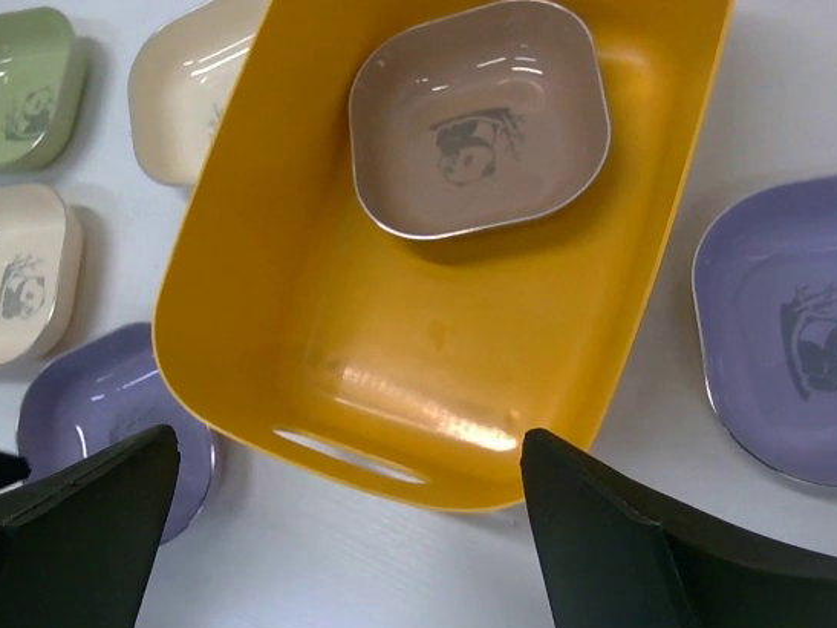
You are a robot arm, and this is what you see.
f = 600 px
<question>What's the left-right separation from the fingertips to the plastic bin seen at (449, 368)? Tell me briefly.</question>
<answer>Around 0.051 m right.</answer>
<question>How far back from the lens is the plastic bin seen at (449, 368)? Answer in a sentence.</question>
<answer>I'd say 0.349 m.</answer>
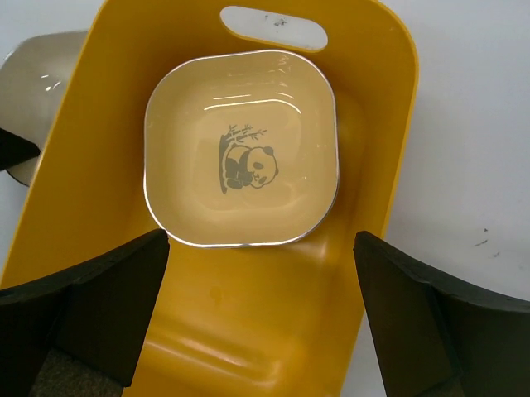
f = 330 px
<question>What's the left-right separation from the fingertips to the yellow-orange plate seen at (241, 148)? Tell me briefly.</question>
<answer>Around 0.020 m left.</answer>
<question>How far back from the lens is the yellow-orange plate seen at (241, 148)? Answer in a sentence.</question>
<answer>I'd say 0.262 m.</answer>
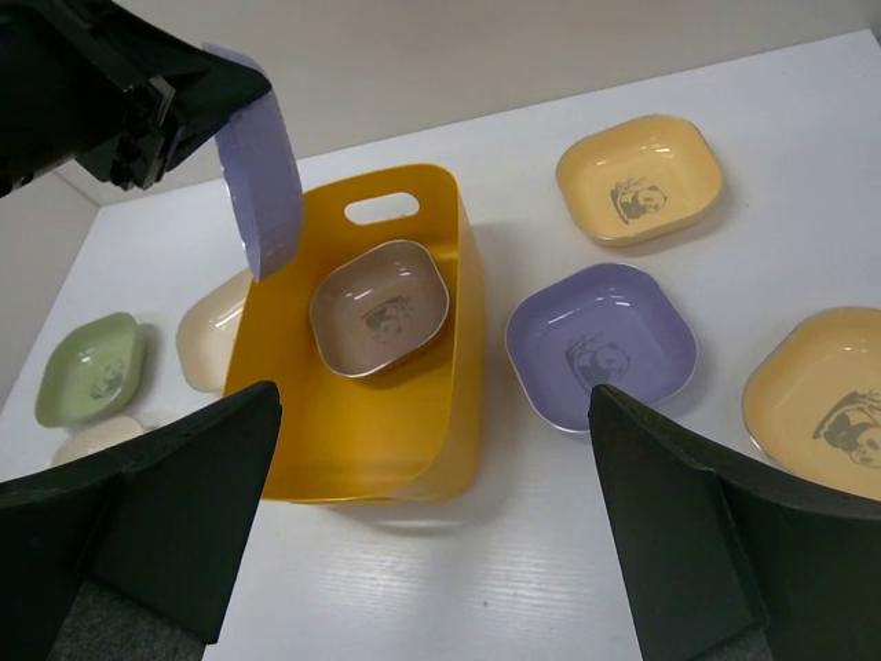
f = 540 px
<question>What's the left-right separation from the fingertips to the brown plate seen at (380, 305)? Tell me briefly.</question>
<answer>Around 0.074 m left.</answer>
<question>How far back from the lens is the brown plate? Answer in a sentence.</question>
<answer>I'd say 0.586 m.</answer>
